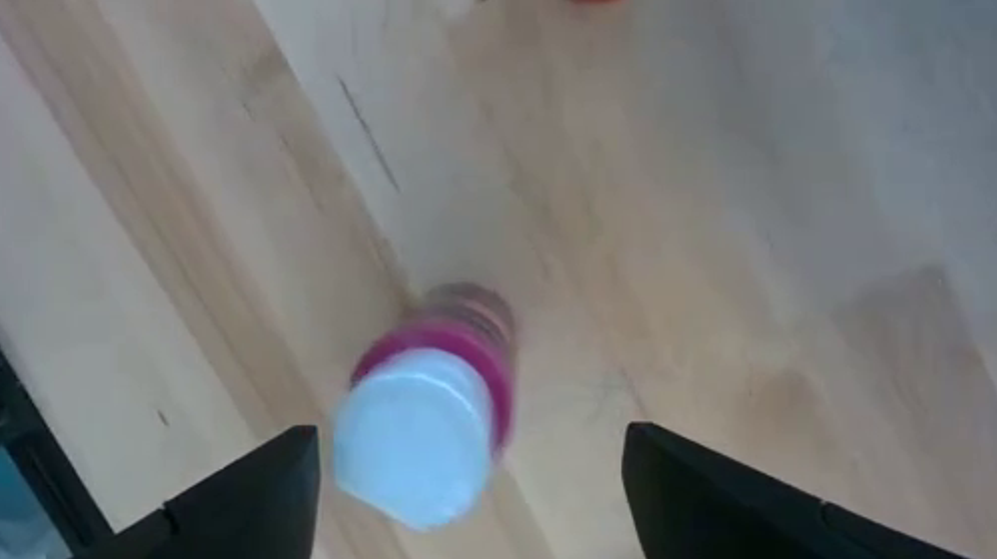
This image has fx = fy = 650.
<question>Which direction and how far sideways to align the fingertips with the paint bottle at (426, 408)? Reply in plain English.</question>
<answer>The lateral shift required before the jaws line up with the paint bottle at (426, 408) is 1.1 cm to the left.</answer>
